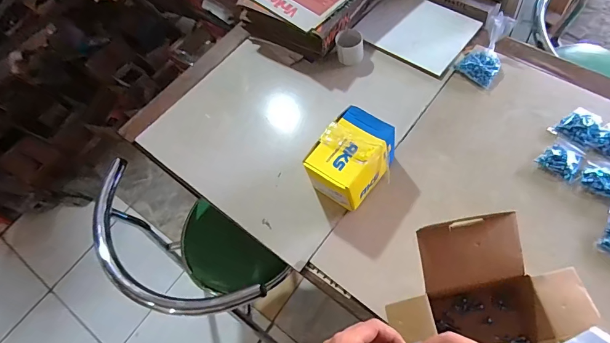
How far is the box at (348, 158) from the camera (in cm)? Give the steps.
Edge pixels: (379, 119), (326, 197)
True size: about 17.0 cm
Size in pixels = sqrt((379 - 326)^2 + (197 - 119)^2) = 94 px
Focal length: about 370 px
Distance = focal length * true size / size in pixels = 370 * 17.0 / 94 = 66.9 cm
